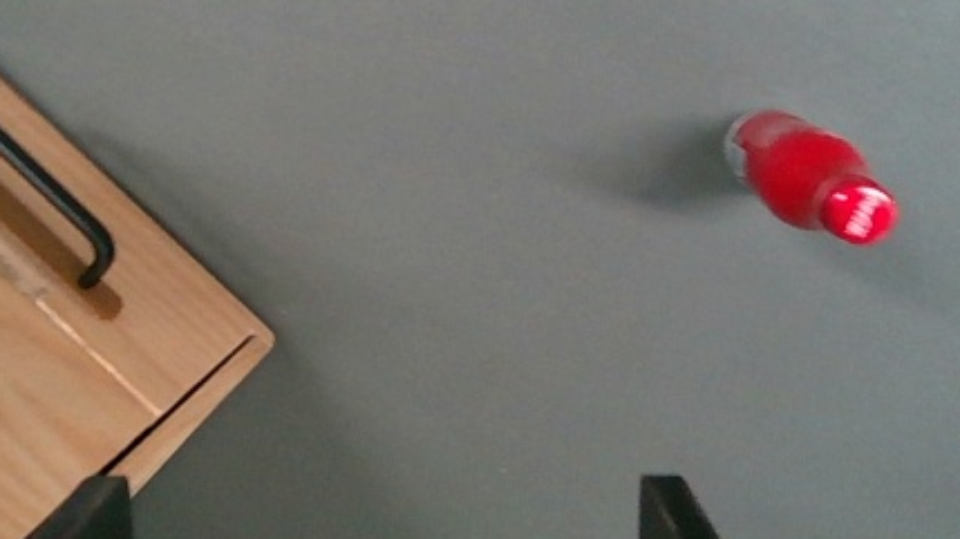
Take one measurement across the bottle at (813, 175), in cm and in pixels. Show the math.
Physical span ≈ 5.2 cm
Edge pixels: (774, 215), (849, 140)
Span in pixels = √((849 - 774)² + (215 - 140)²) = 106 px
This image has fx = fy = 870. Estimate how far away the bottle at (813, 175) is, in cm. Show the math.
Depth = focal length · physical span / span in pixels = 870 · 5.2 / 106 = 42.7 cm
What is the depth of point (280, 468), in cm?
64.5
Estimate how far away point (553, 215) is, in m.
0.578
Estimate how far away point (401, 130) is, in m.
0.581
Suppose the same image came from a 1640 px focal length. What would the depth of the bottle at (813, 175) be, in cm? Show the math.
Depth = focal length · physical span / span in pixels = 1640 · 5.2 / 106 = 80.5 cm
